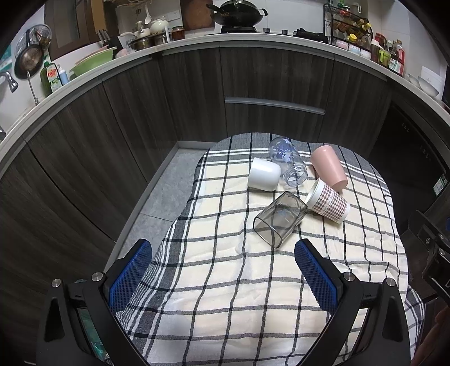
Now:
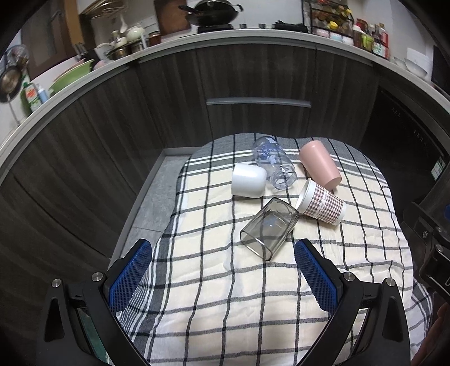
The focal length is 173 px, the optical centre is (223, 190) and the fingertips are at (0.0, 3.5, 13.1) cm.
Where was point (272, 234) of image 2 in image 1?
[281, 225]
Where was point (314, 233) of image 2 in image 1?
[319, 228]
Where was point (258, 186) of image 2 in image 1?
[273, 181]
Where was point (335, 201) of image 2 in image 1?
[341, 201]
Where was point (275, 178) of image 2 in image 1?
[288, 175]
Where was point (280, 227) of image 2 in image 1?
[288, 221]
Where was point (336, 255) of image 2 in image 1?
[337, 251]
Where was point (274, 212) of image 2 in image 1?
[285, 205]
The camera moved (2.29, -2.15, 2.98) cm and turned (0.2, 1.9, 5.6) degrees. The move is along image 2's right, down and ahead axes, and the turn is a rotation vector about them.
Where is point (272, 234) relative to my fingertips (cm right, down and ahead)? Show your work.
Match in image 1: (281, 225)
Lens distortion: too large to triangulate
Estimated depth ≈ 25.9 cm
Right of the camera ≈ 7.8 cm
Down from the camera ≈ 6.9 cm
Offset = (right, down, depth) - fingertips = (7.8, 6.9, 25.9) - (0.0, 3.5, 13.1) = (7.8, 3.4, 12.8) cm
Between the fingers? no
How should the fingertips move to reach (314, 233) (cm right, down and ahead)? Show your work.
Match in image 1: (319, 228)
Lens distortion: too large to triangulate
Estimated depth ≈ 29.9 cm
Right of the camera ≈ 17.8 cm
Down from the camera ≈ 8.4 cm
Offset = (right, down, depth) - fingertips = (17.8, 8.4, 29.9) - (0.0, 3.5, 13.1) = (17.8, 4.9, 16.8) cm
Between the fingers? no
